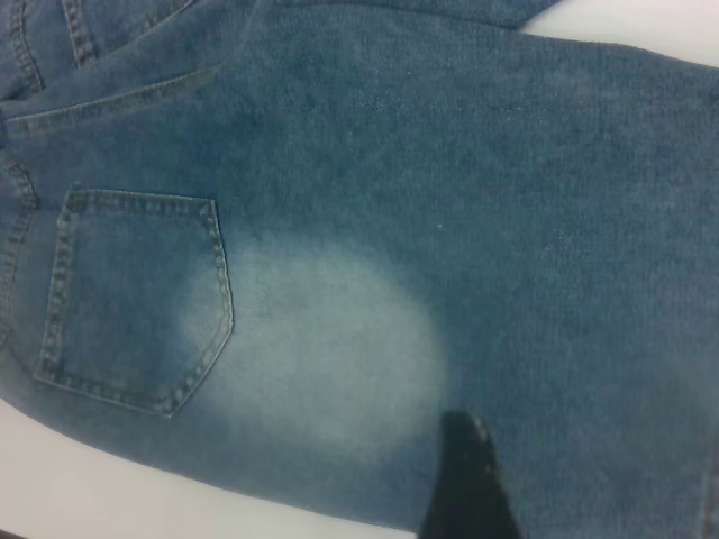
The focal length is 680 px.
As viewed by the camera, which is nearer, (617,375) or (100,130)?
(617,375)

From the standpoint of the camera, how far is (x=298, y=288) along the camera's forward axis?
0.351 m

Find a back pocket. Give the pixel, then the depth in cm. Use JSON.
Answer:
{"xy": [136, 292], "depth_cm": 40.0}

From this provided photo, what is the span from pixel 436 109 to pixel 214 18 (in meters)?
0.146

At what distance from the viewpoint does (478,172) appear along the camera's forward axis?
31.5 centimetres

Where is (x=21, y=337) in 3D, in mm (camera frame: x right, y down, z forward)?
(-209, 38, 436)

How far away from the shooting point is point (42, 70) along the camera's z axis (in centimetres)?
44.6

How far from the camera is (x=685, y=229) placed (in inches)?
10.93

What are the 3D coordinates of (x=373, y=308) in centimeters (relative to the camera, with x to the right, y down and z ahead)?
(0.9, 1.5, 33.0)

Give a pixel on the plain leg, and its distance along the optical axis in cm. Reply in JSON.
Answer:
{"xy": [336, 337], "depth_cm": 33.9}

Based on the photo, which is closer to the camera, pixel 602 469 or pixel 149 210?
pixel 602 469

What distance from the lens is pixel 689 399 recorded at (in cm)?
26.9

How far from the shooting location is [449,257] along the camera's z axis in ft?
1.035

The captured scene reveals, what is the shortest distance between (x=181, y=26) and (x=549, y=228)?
23.8 cm

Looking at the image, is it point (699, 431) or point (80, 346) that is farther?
point (80, 346)

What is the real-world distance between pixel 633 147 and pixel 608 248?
44mm

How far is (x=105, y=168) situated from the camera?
418 millimetres

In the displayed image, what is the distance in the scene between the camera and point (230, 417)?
36.6cm
